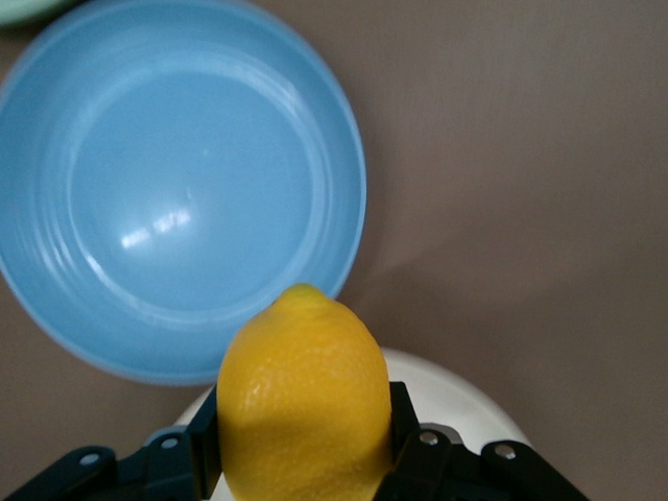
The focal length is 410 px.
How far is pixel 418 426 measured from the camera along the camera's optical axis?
0.121m

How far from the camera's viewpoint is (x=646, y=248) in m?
0.229

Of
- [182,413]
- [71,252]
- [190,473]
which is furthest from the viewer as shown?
[182,413]

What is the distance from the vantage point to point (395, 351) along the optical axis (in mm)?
230

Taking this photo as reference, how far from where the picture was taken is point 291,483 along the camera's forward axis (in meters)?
0.117

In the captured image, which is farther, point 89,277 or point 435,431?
point 89,277

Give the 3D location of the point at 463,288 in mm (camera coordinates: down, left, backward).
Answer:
(21, -73, -232)

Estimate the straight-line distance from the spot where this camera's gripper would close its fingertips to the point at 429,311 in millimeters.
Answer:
98

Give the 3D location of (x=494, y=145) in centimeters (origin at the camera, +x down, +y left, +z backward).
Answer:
(-6.0, -8.9, -22.7)

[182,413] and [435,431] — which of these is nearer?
[435,431]

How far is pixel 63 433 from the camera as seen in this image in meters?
0.242

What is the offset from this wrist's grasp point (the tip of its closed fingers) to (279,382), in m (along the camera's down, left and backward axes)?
(-0.020, 0.007, 0.042)

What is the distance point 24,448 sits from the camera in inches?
9.58

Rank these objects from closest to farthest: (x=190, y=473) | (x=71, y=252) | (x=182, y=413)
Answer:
(x=190, y=473) → (x=71, y=252) → (x=182, y=413)

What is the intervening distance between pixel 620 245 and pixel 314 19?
0.709 ft

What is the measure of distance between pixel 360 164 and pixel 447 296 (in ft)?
0.300

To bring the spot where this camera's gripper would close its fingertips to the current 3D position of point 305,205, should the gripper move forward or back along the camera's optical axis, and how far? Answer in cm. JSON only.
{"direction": "forward", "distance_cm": 5.5}

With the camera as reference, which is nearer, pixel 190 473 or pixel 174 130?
pixel 190 473

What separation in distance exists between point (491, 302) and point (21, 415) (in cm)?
28.8

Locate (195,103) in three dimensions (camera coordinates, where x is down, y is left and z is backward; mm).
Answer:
(-79, 75, -215)

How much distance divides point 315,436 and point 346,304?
0.386 ft

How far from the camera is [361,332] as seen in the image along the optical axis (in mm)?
137

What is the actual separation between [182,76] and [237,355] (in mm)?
158

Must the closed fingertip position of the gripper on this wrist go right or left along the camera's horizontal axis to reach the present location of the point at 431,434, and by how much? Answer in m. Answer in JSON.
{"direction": "right", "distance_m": 0.038}

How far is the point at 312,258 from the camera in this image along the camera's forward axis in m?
0.217

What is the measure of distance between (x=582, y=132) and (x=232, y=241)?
206 mm

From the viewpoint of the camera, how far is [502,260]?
23.1 centimetres
